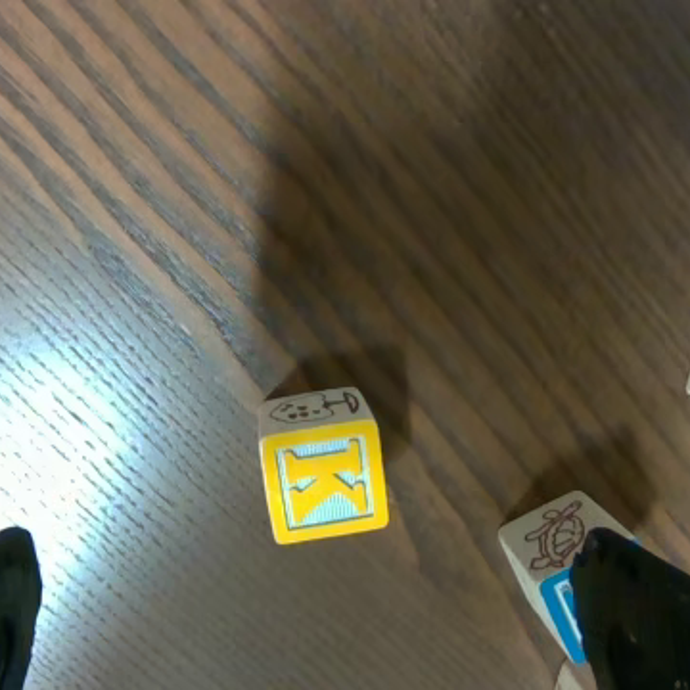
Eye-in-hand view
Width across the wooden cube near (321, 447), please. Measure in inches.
1.1 in
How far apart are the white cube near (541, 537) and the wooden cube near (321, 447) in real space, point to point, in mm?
79 mm
